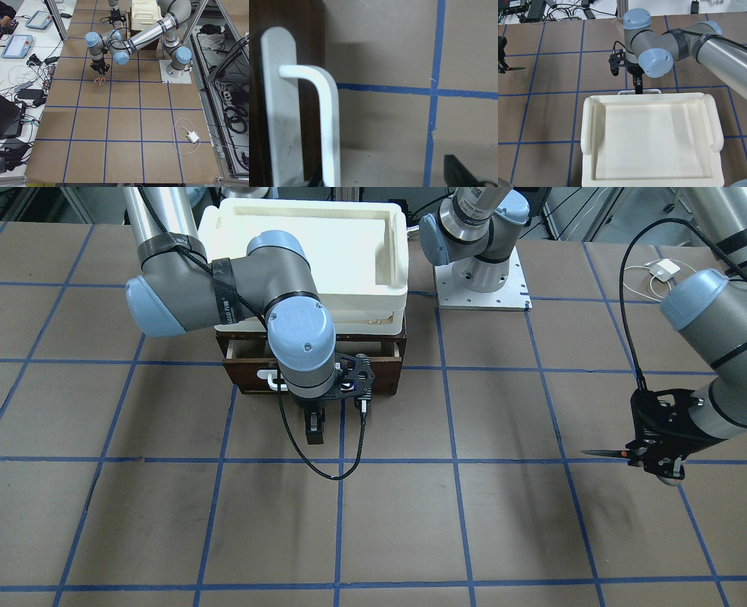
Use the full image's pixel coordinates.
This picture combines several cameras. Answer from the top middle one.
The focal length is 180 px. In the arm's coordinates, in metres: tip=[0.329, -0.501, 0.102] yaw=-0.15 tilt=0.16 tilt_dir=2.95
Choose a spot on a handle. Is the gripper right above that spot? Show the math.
Handle: at (329, 117)
Where the gripper would land: (394, 126)
Error right in the picture ≈ -0.031 m
Error up in the picture ≈ 0.049 m
Picture right, in the arm's axes = (cos(yaw), sin(yaw)) = (cos(-0.15), sin(-0.15)) = (0.989, -0.149)
Picture up, in the arm's axes = (-sin(yaw), cos(yaw)) = (0.149, 0.989)
Move = error right × picture right + error up × picture up = -0.031 × (0.989, -0.149) + 0.049 × (0.149, 0.989) = (-0.023, 0.053) m
Goal = tip + move = (0.329, -0.501) + (-0.023, 0.053) = (0.306, -0.448) m
Length of the move = √((-0.023)² + 0.053²) = 0.058 m
Lined up (within 0.02 m)? 0.058 ≥ 0.02, so no
